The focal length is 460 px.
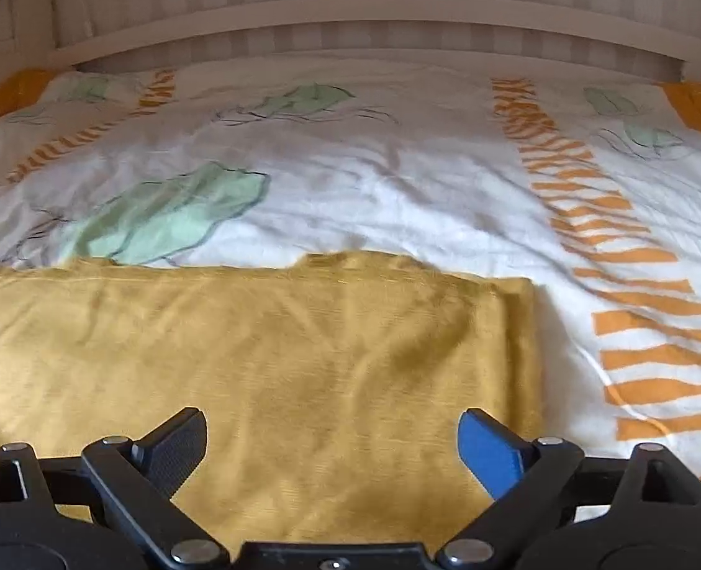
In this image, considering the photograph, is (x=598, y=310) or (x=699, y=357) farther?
(x=598, y=310)

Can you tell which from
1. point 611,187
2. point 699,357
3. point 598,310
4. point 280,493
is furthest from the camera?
point 611,187

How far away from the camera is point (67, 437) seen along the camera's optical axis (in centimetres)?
18.1

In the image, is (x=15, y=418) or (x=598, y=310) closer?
(x=15, y=418)

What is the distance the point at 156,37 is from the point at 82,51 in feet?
0.881

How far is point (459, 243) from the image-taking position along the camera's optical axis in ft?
1.063

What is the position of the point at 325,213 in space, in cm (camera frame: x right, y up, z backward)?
(-2.1, 5.9, -38.2)

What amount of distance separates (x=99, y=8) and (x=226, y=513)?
4.716ft

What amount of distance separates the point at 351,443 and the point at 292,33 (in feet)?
3.627

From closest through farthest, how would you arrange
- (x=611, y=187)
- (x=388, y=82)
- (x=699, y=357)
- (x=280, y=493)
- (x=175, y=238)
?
1. (x=280, y=493)
2. (x=699, y=357)
3. (x=175, y=238)
4. (x=611, y=187)
5. (x=388, y=82)

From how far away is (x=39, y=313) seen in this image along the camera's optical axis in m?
0.270

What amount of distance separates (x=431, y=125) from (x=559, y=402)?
0.537 metres

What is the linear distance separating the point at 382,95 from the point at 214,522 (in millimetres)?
810

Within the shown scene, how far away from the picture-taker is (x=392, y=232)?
348 mm

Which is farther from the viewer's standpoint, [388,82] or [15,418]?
[388,82]

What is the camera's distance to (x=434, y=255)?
1.041 ft

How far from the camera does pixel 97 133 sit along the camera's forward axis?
797 millimetres

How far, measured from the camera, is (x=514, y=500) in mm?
68

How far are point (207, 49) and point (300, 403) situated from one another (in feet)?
3.830

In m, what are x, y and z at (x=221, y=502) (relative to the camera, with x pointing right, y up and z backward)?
(-0.047, -0.080, -0.153)

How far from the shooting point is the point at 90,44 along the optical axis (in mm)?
1059

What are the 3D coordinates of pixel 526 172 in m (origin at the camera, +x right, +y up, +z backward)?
(0.190, 0.122, -0.465)

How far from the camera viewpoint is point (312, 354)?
0.214 meters
